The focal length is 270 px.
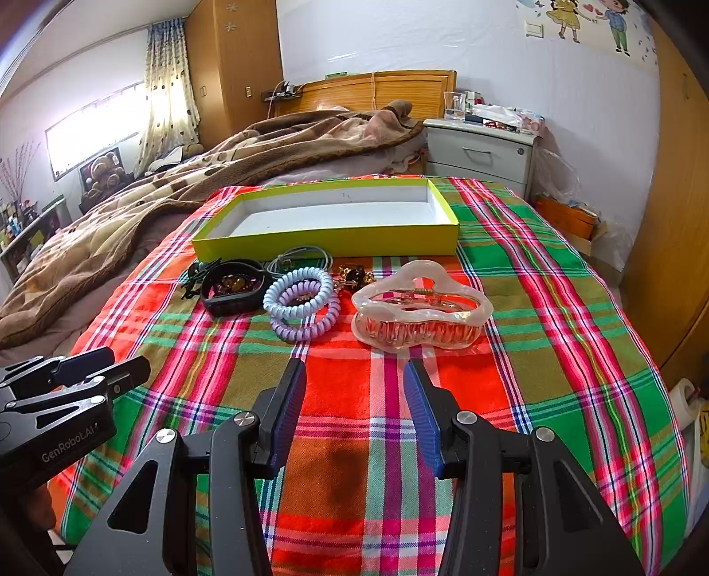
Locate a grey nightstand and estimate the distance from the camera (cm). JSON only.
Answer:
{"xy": [479, 151], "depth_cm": 78.4}

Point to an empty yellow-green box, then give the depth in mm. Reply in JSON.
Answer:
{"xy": [327, 242], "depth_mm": 252}

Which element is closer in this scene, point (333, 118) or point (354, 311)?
point (354, 311)

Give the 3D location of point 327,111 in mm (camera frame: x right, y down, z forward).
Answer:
(-145, -982, 1280)

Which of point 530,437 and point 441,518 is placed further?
point 441,518

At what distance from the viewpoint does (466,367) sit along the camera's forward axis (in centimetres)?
15.9

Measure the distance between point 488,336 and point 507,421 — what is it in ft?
0.22

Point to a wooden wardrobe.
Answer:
(674, 222)

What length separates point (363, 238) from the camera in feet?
0.81

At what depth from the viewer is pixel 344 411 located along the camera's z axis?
14.0 centimetres

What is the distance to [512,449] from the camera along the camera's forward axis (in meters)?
0.06

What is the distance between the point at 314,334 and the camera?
0.18 m

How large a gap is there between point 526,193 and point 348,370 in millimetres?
954

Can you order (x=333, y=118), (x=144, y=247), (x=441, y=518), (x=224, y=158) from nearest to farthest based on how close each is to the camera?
(x=441, y=518), (x=144, y=247), (x=224, y=158), (x=333, y=118)

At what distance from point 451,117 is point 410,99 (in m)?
0.49

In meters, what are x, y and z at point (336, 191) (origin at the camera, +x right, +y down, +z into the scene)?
(-0.025, -0.137, 0.370)

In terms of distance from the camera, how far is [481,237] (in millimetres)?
285

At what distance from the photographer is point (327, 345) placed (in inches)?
7.19

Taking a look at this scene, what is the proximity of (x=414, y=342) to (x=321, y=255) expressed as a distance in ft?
0.44

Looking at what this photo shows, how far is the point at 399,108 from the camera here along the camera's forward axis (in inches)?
36.22
